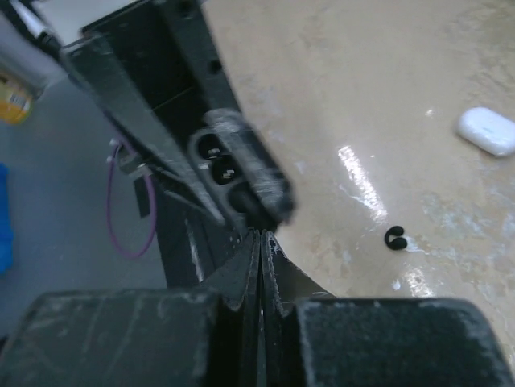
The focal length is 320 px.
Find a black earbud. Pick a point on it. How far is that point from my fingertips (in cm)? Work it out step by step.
Where the fingertips would meet: pixel (260, 236), depth ≈ 14.9 cm
Black earbud: pixel (399, 243), depth ≈ 34.1 cm
Forward = object depth - fingertip depth = 34.1 - 14.9 = 19.2 cm
Right of the fingertips ≈ 14.8 cm
Down from the fingertips ≈ 3.1 cm
Total distance = sqrt(forward^2 + right^2 + down^2) = sqrt(19.2^2 + 14.8^2 + 3.1^2) = 24.4 cm
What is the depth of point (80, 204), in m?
0.501
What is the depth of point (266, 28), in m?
0.520
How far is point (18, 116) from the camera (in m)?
0.610
